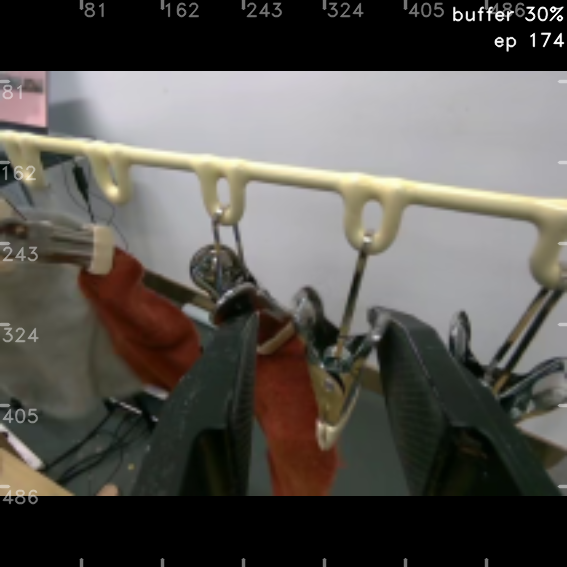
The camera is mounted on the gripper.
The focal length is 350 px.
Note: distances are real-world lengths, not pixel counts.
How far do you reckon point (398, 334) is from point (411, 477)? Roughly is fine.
The estimated distance from point (411, 477) to point (398, 334) is 3 cm.

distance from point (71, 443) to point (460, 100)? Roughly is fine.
distance from point (71, 443) to point (460, 100) is roughly 121 cm

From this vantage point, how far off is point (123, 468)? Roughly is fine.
The scene depth at point (123, 468) is 88 cm.

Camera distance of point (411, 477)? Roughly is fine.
The distance between the camera and point (411, 477) comes out to 7 cm.

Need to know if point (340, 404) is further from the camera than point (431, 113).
no

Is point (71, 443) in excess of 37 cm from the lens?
yes

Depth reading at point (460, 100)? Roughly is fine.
Seen from the camera, point (460, 100) lies at a depth of 60 cm.

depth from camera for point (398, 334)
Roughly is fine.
In camera coordinates, point (398, 334) has a depth of 8 cm.

